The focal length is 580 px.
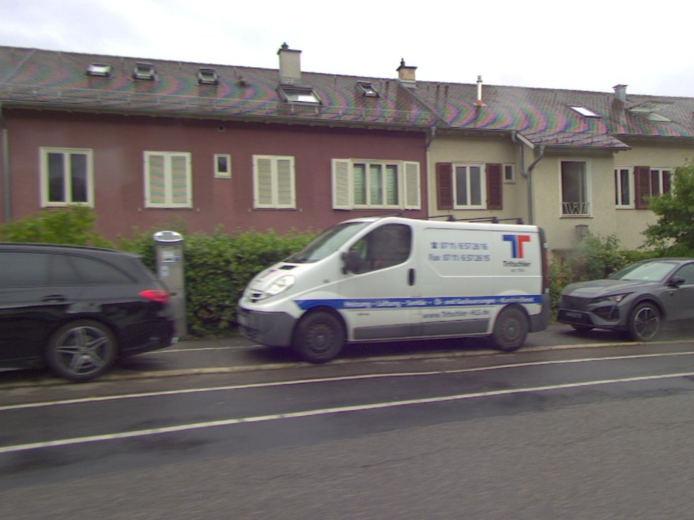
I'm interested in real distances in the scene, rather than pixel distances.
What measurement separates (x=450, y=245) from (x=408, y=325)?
1.29 m

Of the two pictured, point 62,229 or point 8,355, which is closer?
point 8,355

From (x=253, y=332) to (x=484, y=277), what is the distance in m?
3.45

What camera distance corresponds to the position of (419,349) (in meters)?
8.34

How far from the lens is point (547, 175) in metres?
17.8

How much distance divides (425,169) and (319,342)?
451 inches

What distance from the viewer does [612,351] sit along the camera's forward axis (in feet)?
28.8

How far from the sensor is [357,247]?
784cm

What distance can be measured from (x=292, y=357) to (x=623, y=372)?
428 centimetres

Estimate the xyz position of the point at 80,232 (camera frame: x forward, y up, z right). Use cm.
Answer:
(1159, 51, -509)

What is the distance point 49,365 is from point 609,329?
9312mm

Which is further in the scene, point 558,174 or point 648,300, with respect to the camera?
point 558,174

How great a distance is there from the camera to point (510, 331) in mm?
8823

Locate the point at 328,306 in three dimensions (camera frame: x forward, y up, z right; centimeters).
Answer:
(778, -60, -23)

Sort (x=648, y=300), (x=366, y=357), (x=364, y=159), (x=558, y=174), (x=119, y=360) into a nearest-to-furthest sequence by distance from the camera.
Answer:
(x=119, y=360)
(x=366, y=357)
(x=648, y=300)
(x=364, y=159)
(x=558, y=174)

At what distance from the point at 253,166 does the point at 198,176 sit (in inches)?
59.9

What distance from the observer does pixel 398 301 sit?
8057 millimetres

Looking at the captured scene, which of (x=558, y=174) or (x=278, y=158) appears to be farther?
(x=558, y=174)

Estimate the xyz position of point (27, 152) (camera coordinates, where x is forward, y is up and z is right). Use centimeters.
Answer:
(1529, 259, -798)

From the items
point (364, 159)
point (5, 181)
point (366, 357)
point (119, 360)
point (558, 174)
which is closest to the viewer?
point (119, 360)

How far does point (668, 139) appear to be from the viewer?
20206 millimetres

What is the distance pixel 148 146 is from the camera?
16.1 meters

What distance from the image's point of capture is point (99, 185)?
1571 cm
